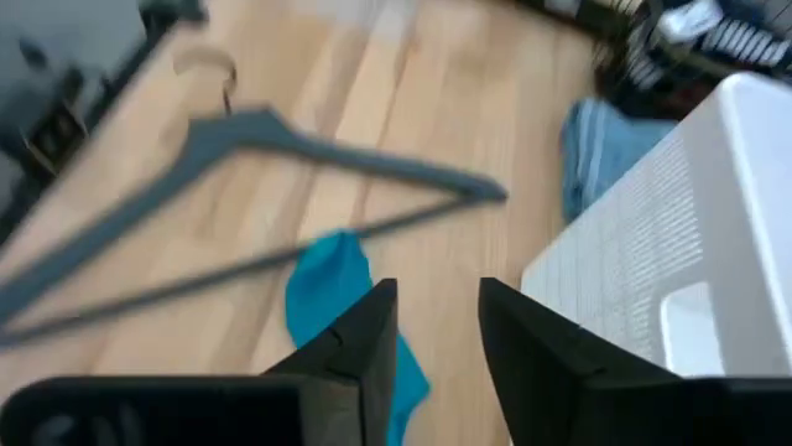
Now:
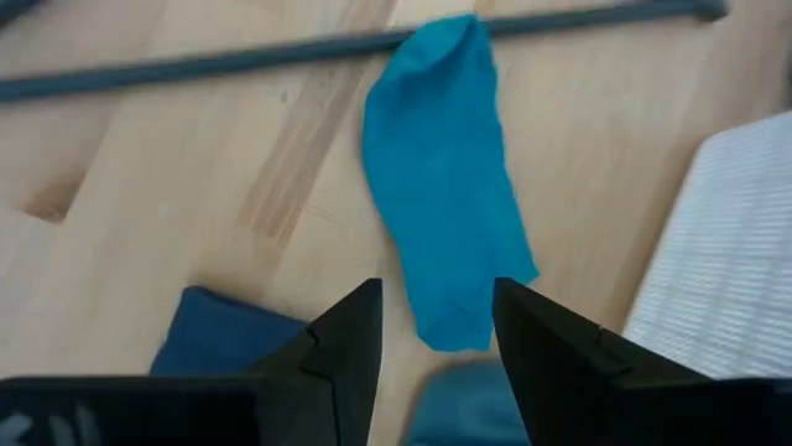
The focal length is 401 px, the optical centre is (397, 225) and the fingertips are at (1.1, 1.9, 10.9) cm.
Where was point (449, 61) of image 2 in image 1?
[334, 257]
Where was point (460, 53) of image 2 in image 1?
[340, 252]
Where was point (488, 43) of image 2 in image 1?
[357, 244]
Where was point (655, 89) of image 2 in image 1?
[480, 247]
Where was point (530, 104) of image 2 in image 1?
[397, 272]
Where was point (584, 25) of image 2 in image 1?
[422, 219]
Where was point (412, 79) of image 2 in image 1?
[312, 272]
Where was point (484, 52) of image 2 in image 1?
[356, 249]
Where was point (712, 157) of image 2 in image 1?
[528, 279]
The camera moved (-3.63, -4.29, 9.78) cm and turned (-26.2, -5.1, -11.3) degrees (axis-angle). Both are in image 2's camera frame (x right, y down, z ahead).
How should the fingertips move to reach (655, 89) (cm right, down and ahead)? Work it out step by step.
In image 1: (480, 247)
Lens distortion: small
Without the rotation = (480, 247) rotated by (26.2, 5.1, 11.3) degrees = (539, 76)
Disparity in x = 539 - 655 = -116 px
Pixels from centre = 539 - 397 = 142 px
Depth = (focal length * move right - pixels from centre * move ahead) / disparity = (401 * (-3.63) - 142 * 9.78) / (-116) = (-1455.63 - 1388.76) / (-116) = -2844.39 / (-116) = 24.5 cm
Right of the camera ≈ 15.9 cm
Down from the camera ≈ -8.4 cm
Offset = (right, down, depth) - fingertips = (15.9, -8.4, 24.5) - (1.1, 1.9, 10.9) = (14.8, -10.3, 13.6) cm
Between the fingers? no
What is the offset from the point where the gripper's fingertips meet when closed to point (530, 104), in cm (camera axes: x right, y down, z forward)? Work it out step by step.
In image 1: (397, 272)
Lens distortion: small
Without the rotation = (397, 272) rotated by (26.2, 5.1, 11.3) degrees = (443, 87)
Disparity in x = 443 - 530 = -87 px
Pixels from centre = 443 - 397 = 46 px
Depth = (focal length * move right - pixels from centre * move ahead) / disparity = (401 * (-3.63) - 46 * 9.78) / (-87) = (-1455.63 - 449.88) / (-87) = -1905.51 / (-87) = 21.9 cm
Right of the camera = (x - centre x) * depth / focal length = (530 - 397) * 21.9 / 401 = 7.3 cm
Down from the camera = (y - centre y) * depth / focal length = (104 - 225) * 21.9 / 401 = -6.6 cm
Offset = (right, down, depth) - fingertips = (7.3, -6.6, 21.9) - (1.1, 1.9, 10.9) = (6.2, -8.5, 11.0) cm
Between the fingers? no
